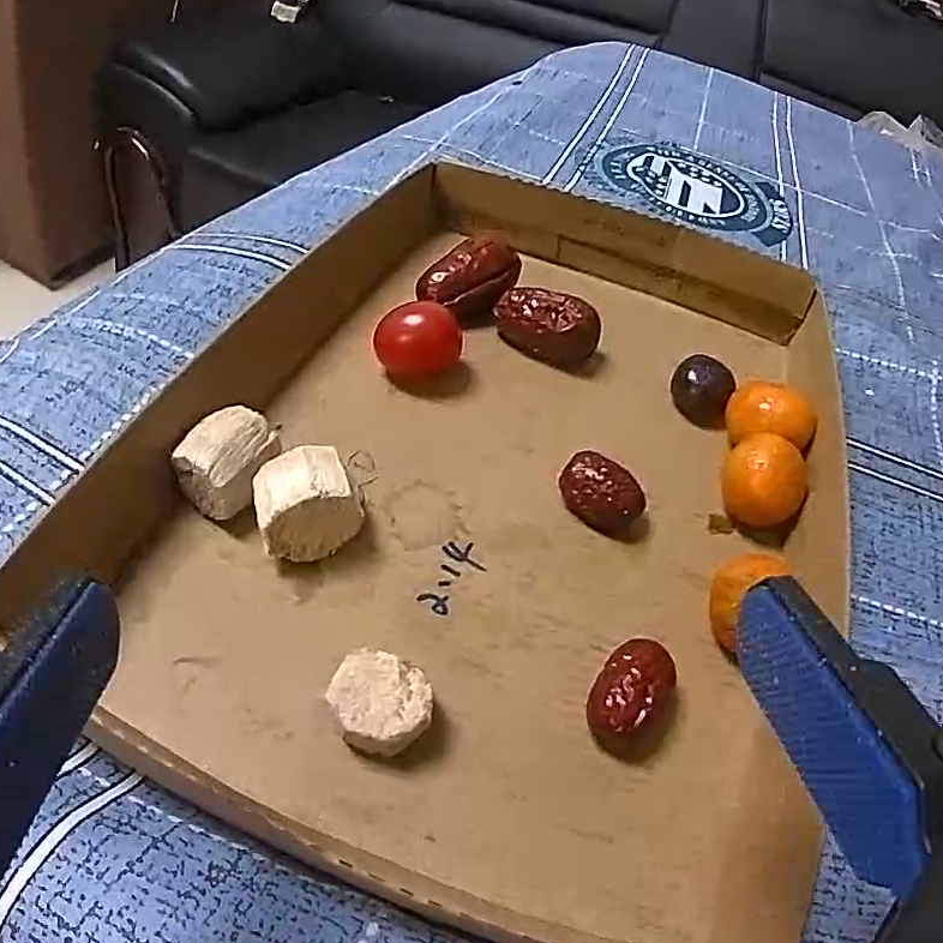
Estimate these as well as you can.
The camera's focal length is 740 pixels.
Question: Getting the red tomato located at [419, 337] to the dark plum means moving it which way on screen, right or left?
Answer: Right.

Question: In the robot's view, is the red tomato located at [419, 337] wider than 2.1 in? Write 1 for yes and 0 for no.
Answer: 0

Question: which direction does the shallow cardboard tray located at [686, 253] have to move sideways to be centered in the pic?
Answer: Left.

